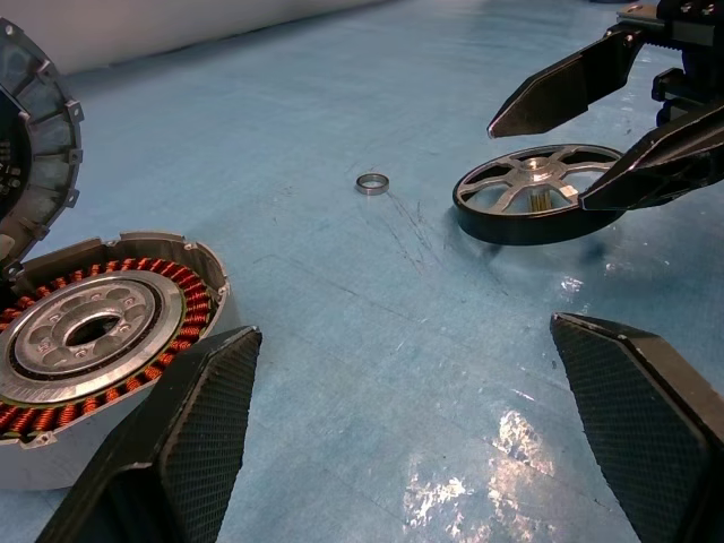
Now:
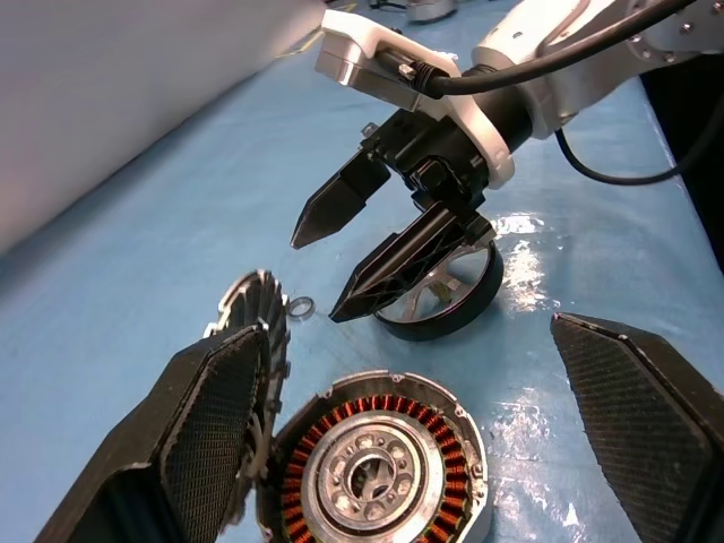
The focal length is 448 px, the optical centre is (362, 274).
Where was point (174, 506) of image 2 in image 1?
on the gripper
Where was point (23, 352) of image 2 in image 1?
hidden
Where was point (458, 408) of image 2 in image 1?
hidden
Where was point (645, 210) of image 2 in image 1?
out of view
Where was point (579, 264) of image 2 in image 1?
[721, 240]
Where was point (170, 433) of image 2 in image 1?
on the gripper
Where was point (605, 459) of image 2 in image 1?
on the gripper
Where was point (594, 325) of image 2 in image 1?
on the gripper
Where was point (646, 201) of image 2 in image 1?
out of view
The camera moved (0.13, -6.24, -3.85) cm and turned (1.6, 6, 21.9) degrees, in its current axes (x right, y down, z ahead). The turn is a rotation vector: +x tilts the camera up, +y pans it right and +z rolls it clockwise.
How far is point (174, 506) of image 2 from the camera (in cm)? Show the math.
Same point in image 1: it moves with the camera, so can't triangulate
Depth by eye ≈ 6.4 cm
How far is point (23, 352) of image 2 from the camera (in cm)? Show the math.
Same point in image 1: hidden, so can't triangulate
Depth by eye ≈ 35.0 cm
